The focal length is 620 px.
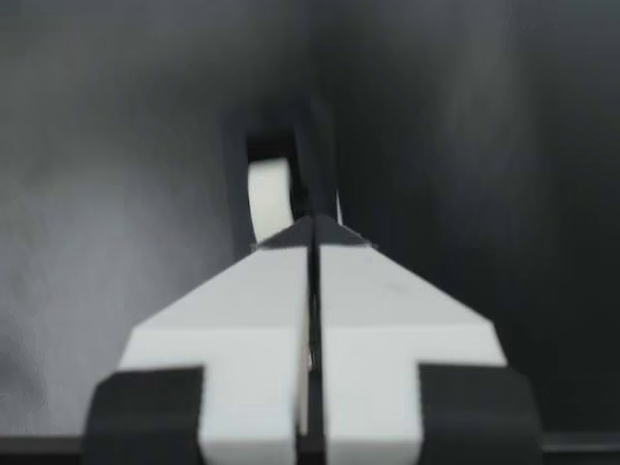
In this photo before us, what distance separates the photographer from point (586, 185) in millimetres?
345

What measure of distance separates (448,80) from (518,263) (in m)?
0.122

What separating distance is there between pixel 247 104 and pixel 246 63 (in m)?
0.031

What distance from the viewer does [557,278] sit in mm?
331

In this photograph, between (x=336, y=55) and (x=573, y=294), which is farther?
(x=336, y=55)

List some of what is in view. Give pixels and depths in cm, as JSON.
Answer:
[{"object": "tape roll", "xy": [270, 200], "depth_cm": 30.7}]

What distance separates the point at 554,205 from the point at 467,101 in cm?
8.2

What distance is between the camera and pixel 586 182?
34.6 centimetres

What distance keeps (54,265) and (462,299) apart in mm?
242

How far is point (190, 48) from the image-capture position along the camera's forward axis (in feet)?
1.346

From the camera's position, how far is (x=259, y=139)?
326mm

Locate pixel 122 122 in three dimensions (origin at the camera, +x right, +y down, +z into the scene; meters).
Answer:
(-0.120, -0.077, 0.400)

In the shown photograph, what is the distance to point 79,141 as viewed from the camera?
1.314ft

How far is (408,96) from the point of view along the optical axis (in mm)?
378

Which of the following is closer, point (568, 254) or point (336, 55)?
point (568, 254)

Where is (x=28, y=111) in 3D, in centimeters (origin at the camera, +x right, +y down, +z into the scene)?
(-18.7, -8.7, 41.4)

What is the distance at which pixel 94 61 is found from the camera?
42.0cm
